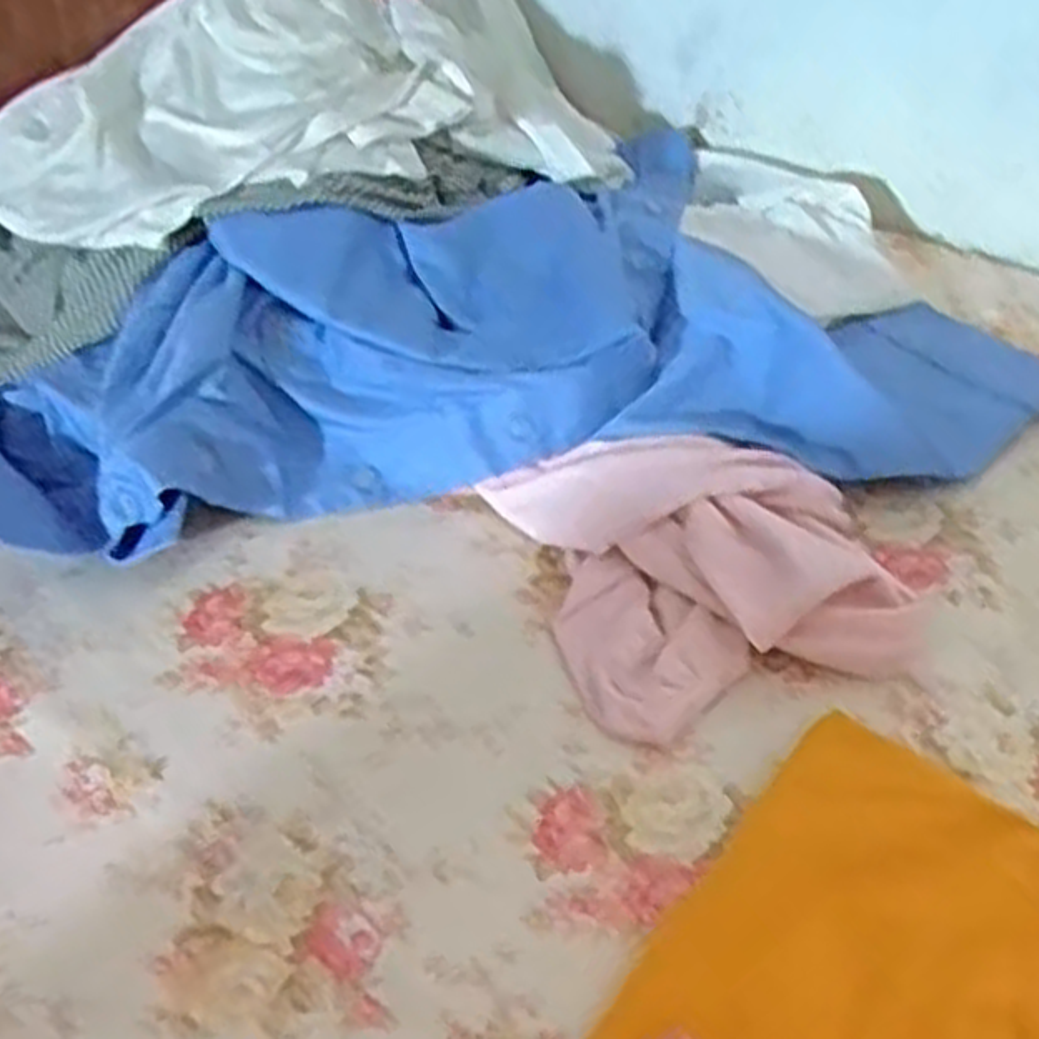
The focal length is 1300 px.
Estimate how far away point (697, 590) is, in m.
0.543
